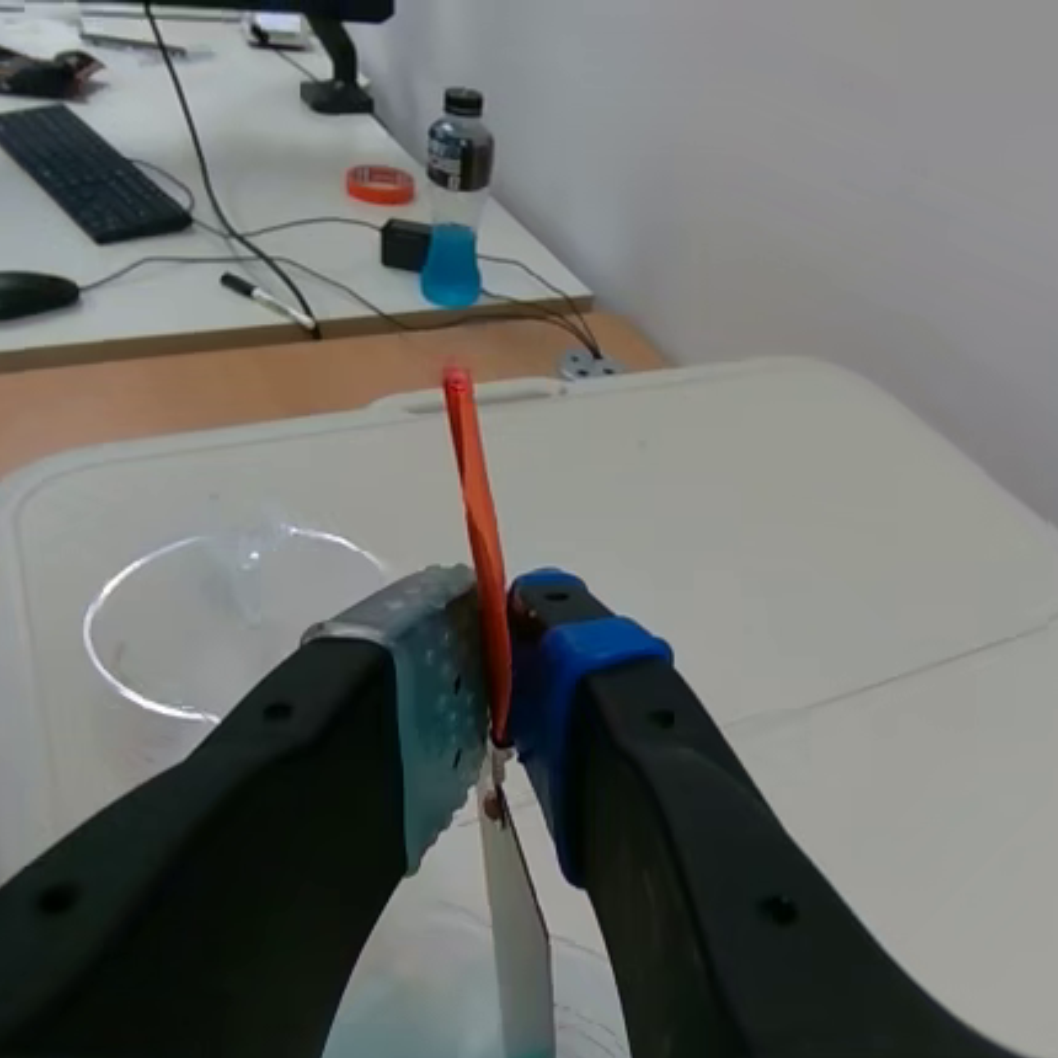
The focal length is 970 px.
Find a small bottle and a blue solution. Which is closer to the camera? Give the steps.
Small bottle: at (458, 141), depth: about 96.2 cm
Blue solution: at (453, 281), depth: about 108.0 cm
Compare the depths: 96.2 < 108.0
Closer to the camera: small bottle
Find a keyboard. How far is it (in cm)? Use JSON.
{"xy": [97, 185], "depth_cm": 114.2}
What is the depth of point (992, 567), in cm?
52.1
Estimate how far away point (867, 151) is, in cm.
77.3
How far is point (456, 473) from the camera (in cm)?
50.6
